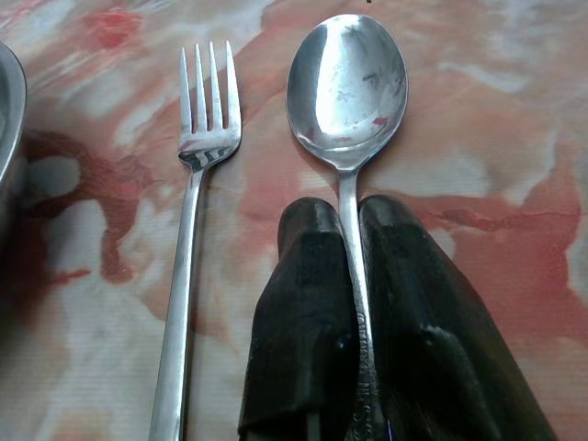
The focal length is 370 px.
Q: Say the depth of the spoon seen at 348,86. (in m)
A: 0.128 m
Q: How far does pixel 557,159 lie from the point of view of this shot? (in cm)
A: 10.6 cm
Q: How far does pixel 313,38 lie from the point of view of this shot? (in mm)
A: 138 mm
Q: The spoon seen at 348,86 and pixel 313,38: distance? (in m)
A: 0.027 m
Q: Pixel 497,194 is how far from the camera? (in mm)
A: 103 mm
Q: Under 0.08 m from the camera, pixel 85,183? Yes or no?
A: no
